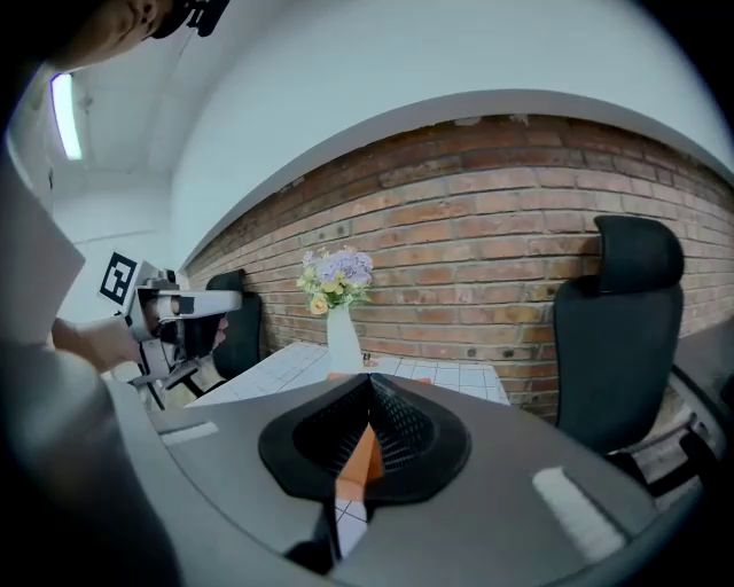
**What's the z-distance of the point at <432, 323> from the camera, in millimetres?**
~488 mm.

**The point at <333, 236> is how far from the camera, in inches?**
~22.7 in.

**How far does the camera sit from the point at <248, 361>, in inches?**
~33.3 in.

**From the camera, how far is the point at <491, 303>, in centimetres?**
~40.2 cm.

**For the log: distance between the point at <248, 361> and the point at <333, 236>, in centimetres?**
~87.4 cm.

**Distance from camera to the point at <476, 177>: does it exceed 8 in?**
Yes.

